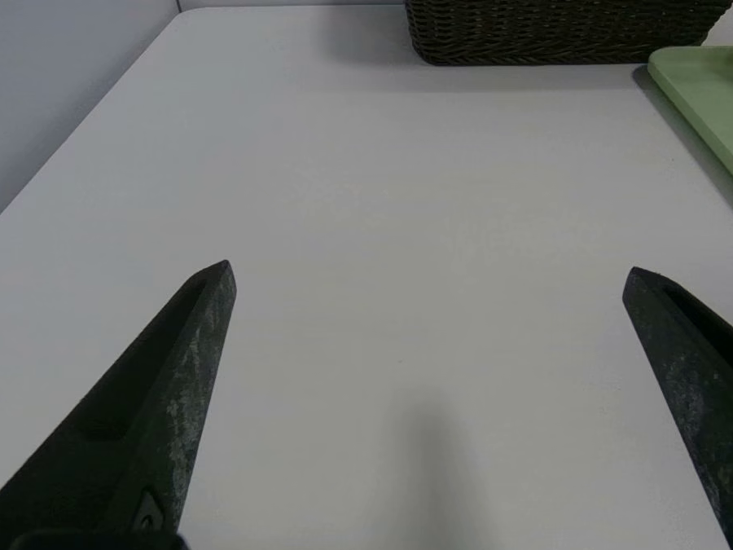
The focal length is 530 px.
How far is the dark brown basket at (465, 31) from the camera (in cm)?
41.6
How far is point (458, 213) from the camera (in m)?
0.29
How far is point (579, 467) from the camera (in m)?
0.18
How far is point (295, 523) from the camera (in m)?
0.17
